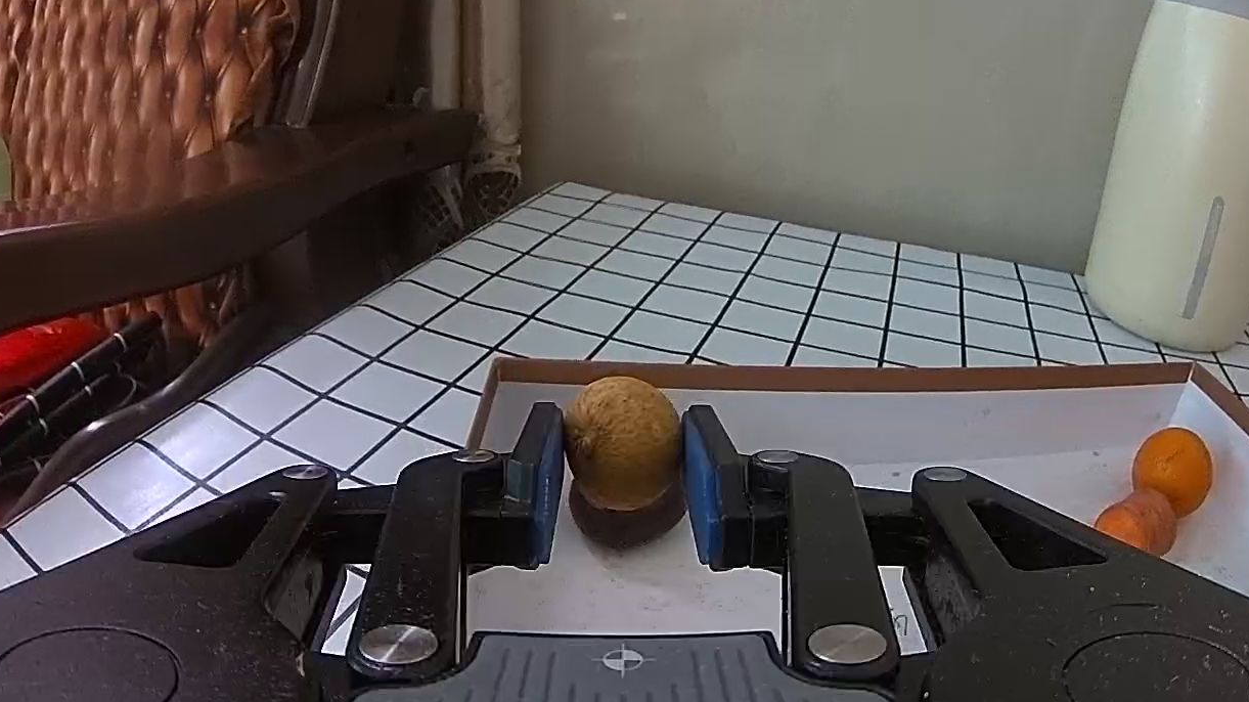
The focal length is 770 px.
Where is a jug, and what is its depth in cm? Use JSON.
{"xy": [1206, 126], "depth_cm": 36.0}
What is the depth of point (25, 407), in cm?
40.7
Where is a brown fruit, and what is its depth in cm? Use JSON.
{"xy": [621, 430], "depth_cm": 13.6}
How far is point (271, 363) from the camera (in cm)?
35.2
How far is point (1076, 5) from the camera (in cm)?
48.7
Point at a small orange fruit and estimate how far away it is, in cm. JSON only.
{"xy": [1172, 463], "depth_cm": 24.5}
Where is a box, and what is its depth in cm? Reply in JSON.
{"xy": [1059, 435], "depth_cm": 29.7}
